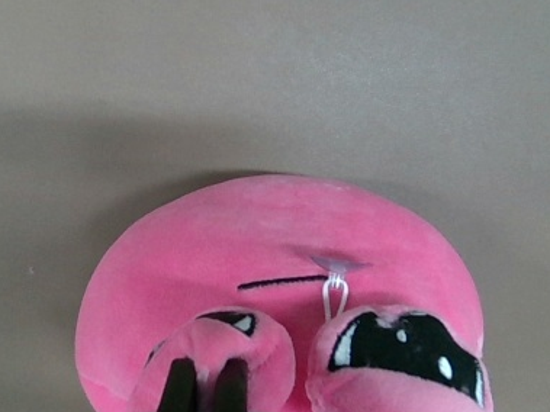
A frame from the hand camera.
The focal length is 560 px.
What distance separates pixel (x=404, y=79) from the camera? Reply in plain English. Pixel (x=404, y=79) sits 315 mm from the camera.
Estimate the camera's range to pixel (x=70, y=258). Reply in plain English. The depth of pixel (x=70, y=258) is 323 mm.
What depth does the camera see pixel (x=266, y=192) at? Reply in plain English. In camera coordinates, pixel (x=266, y=192) has a depth of 244 mm.
